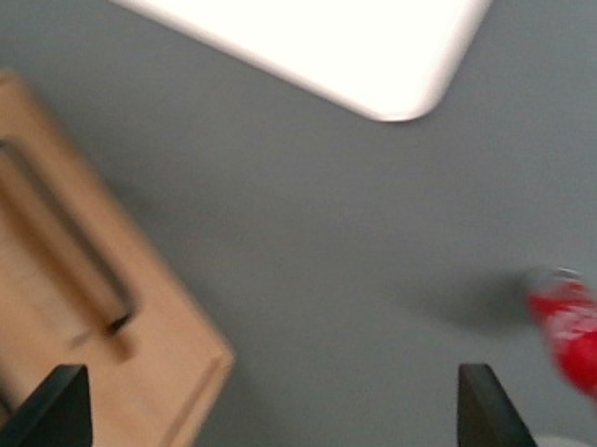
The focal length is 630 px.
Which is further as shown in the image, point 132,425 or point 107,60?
point 107,60

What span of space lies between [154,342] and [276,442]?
0.628ft

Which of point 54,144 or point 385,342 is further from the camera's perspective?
point 385,342

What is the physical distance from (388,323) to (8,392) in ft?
1.073

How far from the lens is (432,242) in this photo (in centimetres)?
55.3

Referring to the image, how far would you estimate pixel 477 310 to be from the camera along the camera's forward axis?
1.851ft

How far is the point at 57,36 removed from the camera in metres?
0.546

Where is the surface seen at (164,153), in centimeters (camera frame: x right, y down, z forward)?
(-12.1, -6.4, 56.4)

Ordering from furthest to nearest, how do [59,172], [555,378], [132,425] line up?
1. [555,378]
2. [59,172]
3. [132,425]

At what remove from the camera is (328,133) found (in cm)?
53.9

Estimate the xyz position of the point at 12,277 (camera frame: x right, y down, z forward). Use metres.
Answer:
(-0.188, 0.035, 0.417)

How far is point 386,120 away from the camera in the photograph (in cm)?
52.8

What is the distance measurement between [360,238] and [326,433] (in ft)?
0.649

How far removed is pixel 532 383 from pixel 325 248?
22.4 cm

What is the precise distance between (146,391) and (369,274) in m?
0.215

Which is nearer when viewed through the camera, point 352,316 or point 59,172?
point 59,172

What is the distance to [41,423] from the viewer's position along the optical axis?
0.120 meters

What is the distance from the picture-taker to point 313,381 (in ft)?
1.988

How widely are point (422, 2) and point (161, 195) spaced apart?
0.940 ft

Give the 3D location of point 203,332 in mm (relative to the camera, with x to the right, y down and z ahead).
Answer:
(-87, 100, 588)

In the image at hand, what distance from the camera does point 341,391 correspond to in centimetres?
60.5

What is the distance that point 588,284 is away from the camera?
544 millimetres

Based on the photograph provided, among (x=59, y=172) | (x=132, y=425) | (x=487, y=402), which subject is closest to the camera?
(x=487, y=402)
